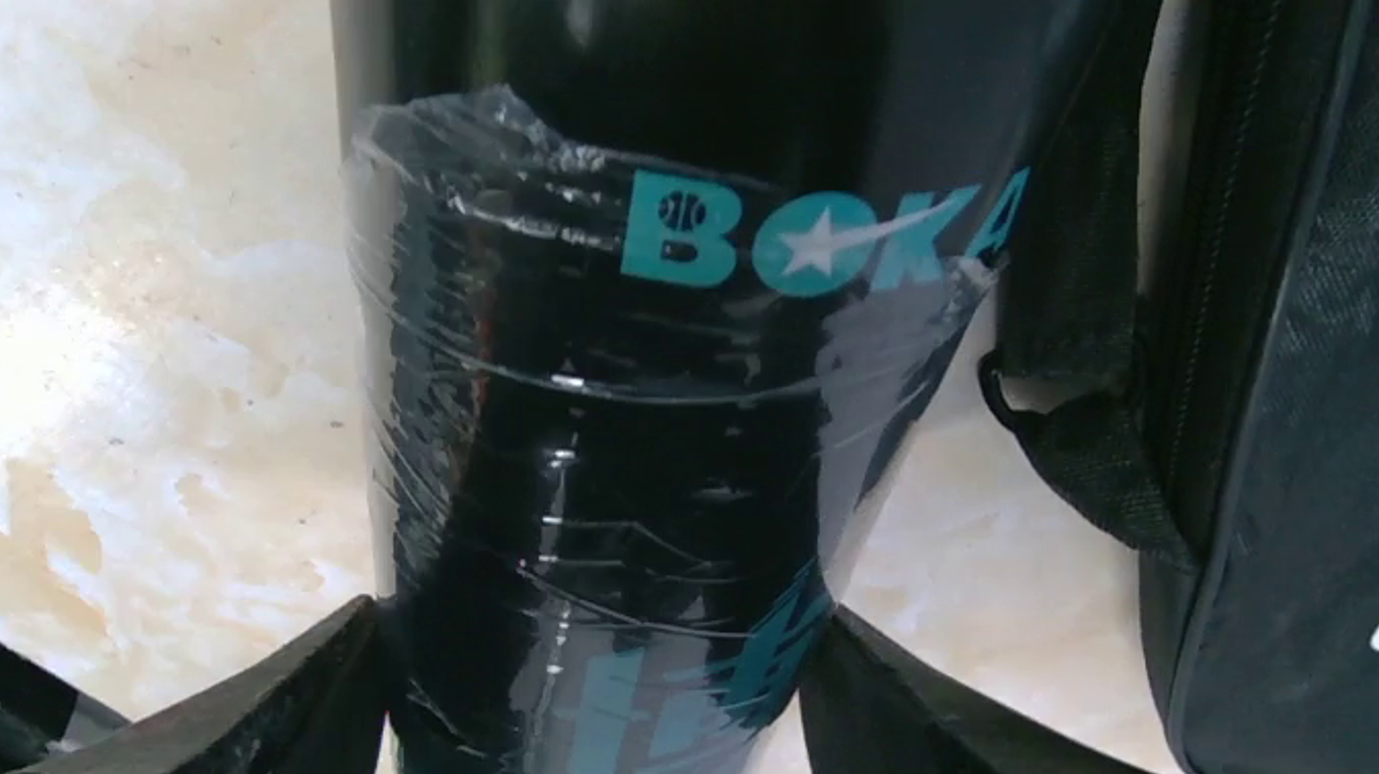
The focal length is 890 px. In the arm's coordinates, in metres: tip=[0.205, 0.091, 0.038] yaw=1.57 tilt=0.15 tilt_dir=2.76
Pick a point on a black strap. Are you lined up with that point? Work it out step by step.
Black strap: at (1070, 281)
Going straight down, the gripper lands at: (597, 613)
Error right in the image ≈ 0.072 m
Error up in the image ≈ 0.050 m
Image right, in the arm's axes = (cos(yaw), sin(yaw)) = (cos(1.57), sin(1.57)) = (0.001, 1.000)
Image up, in the arm's axes = (-sin(yaw), cos(yaw)) = (-1.000, 0.001)
Move = error right × image right + error up × image up = 0.072 × (0.001, 1.000) + 0.050 × (-1.000, 0.001) = (-0.050, 0.072) m
Goal = tip + move = (0.205, 0.091) + (-0.050, 0.072) = (0.155, 0.163) m
Length of the move = √((-0.050)² + 0.072²) = 0.088 m
Lined up (within 0.02 m)? 0.088 ≥ 0.02, so no
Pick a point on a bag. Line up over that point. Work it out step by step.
Bag: at (1263, 443)
Going straight down, the gripper lands at: (597, 613)
Error right in the image ≈ 0.102 m
Error up in the image ≈ 0.032 m
Image right, in the arm's axes = (cos(yaw), sin(yaw)) = (cos(1.57), sin(1.57)) = (0.001, 1.000)
Image up, in the arm's axes = (-sin(yaw), cos(yaw)) = (-1.000, 0.001)
Move = error right × image right + error up × image up = 0.102 × (0.001, 1.000) + 0.032 × (-1.000, 0.001) = (-0.032, 0.102) m
Goal = tip + move = (0.205, 0.091) + (-0.032, 0.102) = (0.173, 0.193) m
Length of the move = √((-0.032)² + 0.102²) = 0.107 m
Lined up before moving (within 0.02 m)? 0.107 ≥ 0.02, so no
